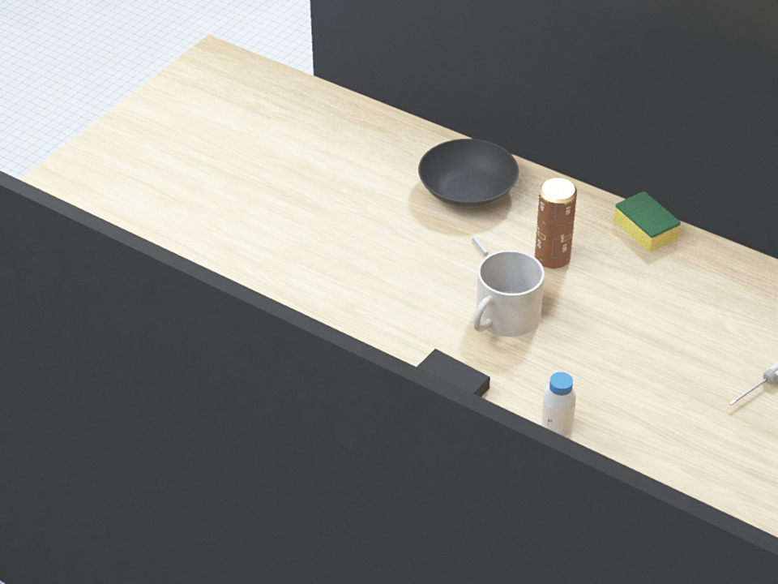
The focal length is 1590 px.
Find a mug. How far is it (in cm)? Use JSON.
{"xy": [509, 280], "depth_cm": 226.1}
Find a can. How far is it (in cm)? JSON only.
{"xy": [555, 223], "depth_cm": 224.9}
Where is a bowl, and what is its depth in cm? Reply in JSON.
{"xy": [468, 172], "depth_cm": 247.1}
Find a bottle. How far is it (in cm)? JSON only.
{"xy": [559, 404], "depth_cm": 203.7}
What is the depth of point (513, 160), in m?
2.43
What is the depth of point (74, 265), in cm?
191.5
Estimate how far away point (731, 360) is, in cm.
217.9
